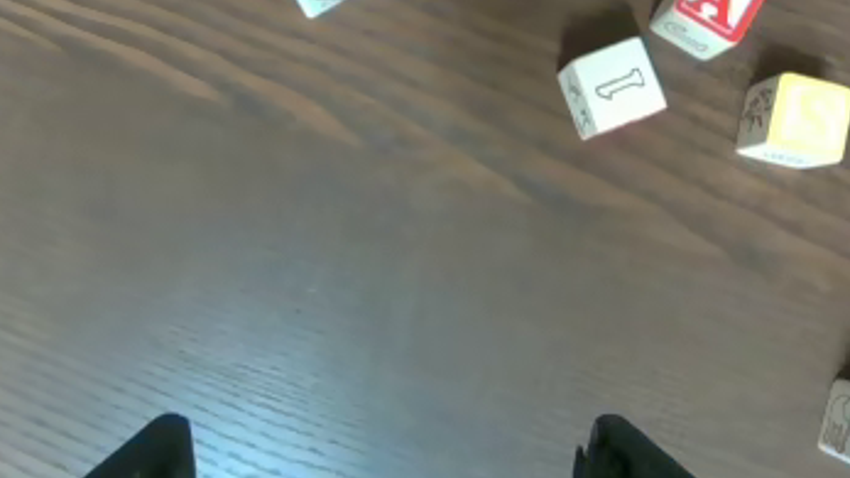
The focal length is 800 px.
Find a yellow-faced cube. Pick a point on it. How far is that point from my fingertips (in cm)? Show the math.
Where the fingertips would meet: pixel (372, 462), depth ≈ 9.5 cm
Yellow-faced cube: pixel (797, 118), depth ≈ 30.6 cm
Forward = object depth − fingertip depth = 30.6 − 9.5 = 21.1 cm
Right of the fingertips ≈ 16.2 cm
Down from the fingertips ≈ -5.7 cm
Distance = √(forward² + right² + down²) = √(21.1² + 16.2² + (-5.7)²) = 27.2 cm
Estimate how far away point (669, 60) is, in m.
0.339
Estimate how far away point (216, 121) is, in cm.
33.9
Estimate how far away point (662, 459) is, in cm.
8.0
